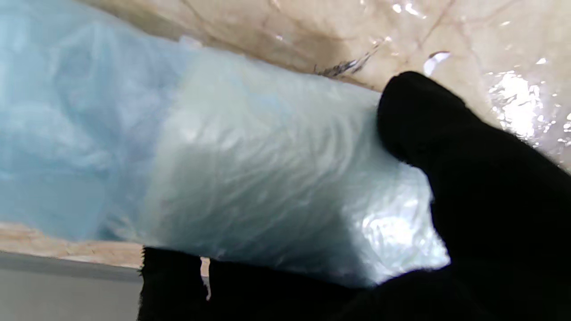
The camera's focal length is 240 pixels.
What's the distance from my viewpoint to the spot at pixel (x=552, y=125)? Answer in metres. Round it.

0.16

What's the distance from my viewpoint to the spot at pixel (x=366, y=58)? Answer in metres. Round it.

0.11

What's the distance from my viewpoint to the spot at pixel (x=500, y=47)? Answer in metres. Round it.

0.11

What's the distance from my viewpoint to the spot at pixel (x=500, y=18)? Answer in metres. Round it.

0.10

What's the distance from my viewpoint to the spot at pixel (x=199, y=22)? Answer in metres. Round it.

0.09

